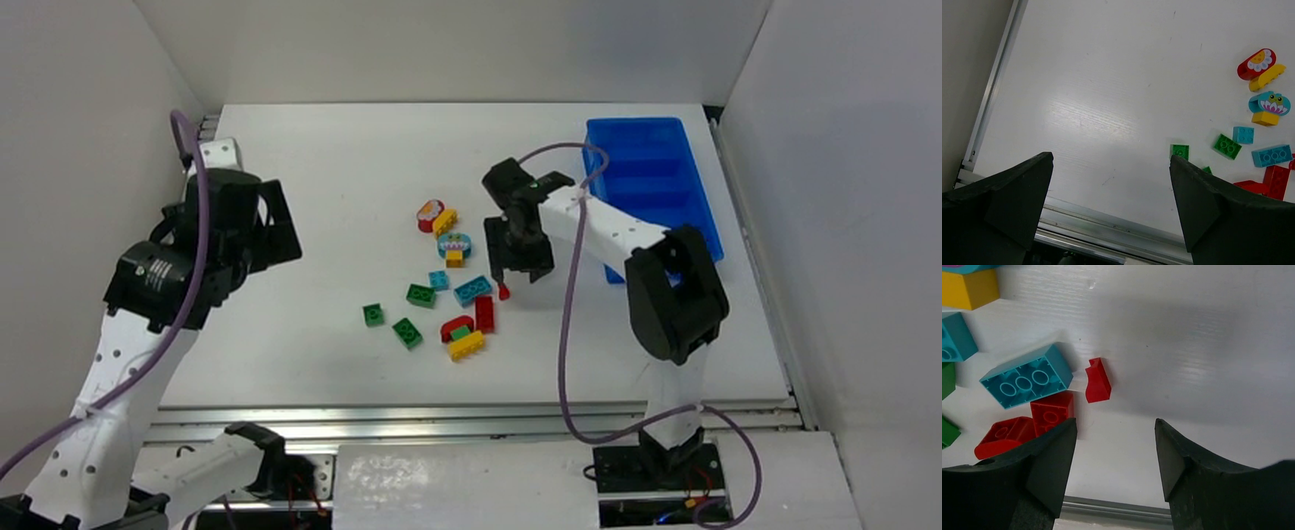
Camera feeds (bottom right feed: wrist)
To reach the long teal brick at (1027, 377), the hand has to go left.
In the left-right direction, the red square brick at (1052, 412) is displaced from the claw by 5.4 cm to the left.
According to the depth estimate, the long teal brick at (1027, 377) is 16.3 cm from the camera.
